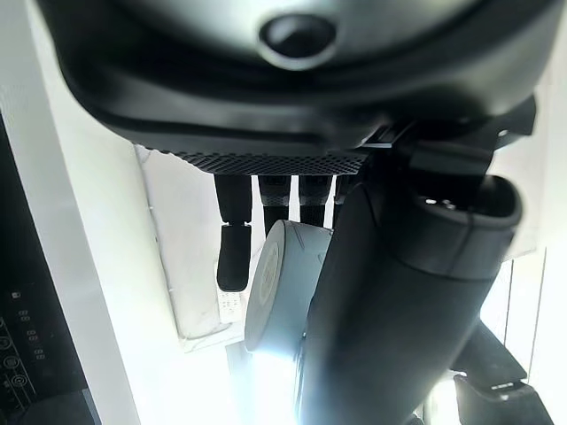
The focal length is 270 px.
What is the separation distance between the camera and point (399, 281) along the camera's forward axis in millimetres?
65

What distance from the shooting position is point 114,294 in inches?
13.43

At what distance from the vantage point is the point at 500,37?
0.148 ft

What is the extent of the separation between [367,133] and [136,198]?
590 mm

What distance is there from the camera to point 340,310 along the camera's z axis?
74mm

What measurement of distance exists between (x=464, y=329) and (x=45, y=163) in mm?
355

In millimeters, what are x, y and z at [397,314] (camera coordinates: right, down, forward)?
(26, 23, 68)

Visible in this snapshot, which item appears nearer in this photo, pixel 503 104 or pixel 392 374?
pixel 503 104

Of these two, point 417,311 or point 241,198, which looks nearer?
point 417,311

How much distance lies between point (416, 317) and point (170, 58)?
0.258 ft

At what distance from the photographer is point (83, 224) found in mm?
284

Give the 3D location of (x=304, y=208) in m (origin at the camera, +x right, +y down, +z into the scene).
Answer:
(0.005, -0.009, 0.167)

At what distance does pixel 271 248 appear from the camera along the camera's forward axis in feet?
0.429

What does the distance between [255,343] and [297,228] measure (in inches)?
2.04

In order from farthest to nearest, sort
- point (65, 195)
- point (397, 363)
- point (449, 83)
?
point (65, 195) → point (397, 363) → point (449, 83)

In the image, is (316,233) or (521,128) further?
(316,233)

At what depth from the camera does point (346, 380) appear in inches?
3.10

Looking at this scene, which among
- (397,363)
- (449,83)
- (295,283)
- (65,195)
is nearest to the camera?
(449,83)

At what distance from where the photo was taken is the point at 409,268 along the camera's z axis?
6.2cm

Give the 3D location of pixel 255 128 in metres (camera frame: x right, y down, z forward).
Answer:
(-0.009, -0.021, 0.061)

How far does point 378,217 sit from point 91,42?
66 millimetres

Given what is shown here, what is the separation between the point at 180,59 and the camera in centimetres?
5.1

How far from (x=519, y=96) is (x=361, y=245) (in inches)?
1.73
